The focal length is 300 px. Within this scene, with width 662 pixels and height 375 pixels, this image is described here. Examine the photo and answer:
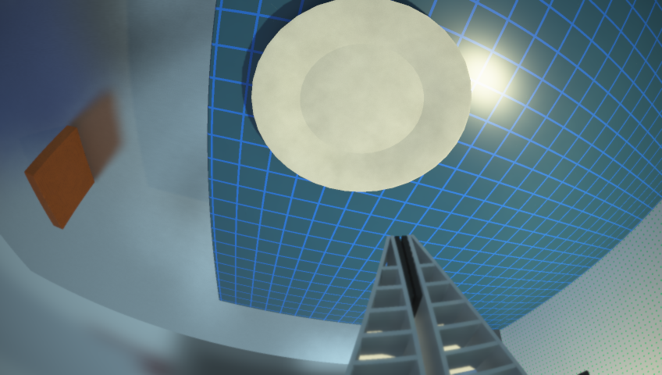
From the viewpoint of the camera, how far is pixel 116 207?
171.7 cm

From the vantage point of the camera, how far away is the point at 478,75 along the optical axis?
32.0 cm

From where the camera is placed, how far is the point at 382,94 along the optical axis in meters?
0.35

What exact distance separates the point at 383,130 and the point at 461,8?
0.18 metres

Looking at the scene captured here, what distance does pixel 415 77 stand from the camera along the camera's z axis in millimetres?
328

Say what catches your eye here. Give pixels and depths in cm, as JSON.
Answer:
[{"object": "plate", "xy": [361, 94], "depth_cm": 34.9}]

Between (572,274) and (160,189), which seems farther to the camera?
(160,189)

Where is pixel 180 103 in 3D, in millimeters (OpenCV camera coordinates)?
(-669, -374, 1175)

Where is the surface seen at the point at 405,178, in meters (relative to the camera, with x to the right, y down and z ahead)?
(0.107, -0.013, 0.417)

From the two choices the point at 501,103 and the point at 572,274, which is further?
the point at 572,274

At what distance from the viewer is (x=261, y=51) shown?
317 millimetres

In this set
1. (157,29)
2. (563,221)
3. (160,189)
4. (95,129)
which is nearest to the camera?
(563,221)

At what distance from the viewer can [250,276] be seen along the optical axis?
2.233ft

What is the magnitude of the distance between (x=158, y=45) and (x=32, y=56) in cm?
92.6

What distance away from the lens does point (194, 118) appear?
1.23 m

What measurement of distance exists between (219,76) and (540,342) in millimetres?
1176

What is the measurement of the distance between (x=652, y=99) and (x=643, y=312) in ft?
1.86

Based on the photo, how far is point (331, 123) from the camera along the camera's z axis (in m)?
0.38
